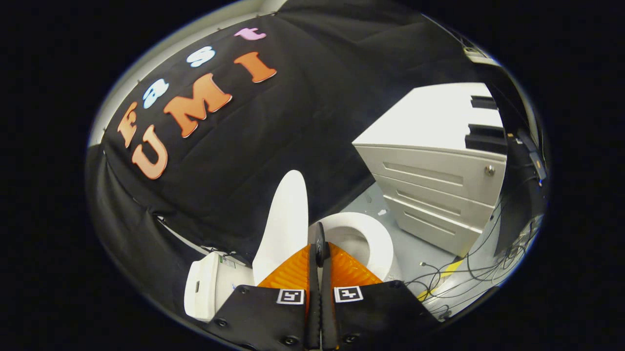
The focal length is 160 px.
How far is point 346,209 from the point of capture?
1363 millimetres

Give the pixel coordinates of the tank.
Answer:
(204, 287)

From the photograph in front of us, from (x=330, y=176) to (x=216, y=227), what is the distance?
41.55 inches

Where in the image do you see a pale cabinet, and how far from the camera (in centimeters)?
[439, 195], 33.0 centimeters

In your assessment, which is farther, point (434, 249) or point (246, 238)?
point (246, 238)

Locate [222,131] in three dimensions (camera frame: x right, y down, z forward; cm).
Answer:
(-59.4, -36.0, 82.7)

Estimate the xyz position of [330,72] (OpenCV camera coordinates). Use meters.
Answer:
(0.093, -0.918, 0.905)

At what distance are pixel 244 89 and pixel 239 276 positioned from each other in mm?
1148

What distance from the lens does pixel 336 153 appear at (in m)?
1.191

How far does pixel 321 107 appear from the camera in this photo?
3.303 ft

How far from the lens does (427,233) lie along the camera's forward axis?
54.6 cm

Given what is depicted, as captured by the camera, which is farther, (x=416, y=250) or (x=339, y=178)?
(x=339, y=178)

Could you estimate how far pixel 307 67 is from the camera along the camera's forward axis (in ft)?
2.774

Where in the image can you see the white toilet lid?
(284, 225)

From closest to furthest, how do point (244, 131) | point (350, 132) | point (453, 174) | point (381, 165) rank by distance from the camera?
point (453, 174), point (381, 165), point (244, 131), point (350, 132)

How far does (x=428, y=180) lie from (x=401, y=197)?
0.694ft

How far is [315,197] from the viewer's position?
1.273 metres

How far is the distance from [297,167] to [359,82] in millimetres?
913

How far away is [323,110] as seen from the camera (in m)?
1.022

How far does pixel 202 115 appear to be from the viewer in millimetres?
727
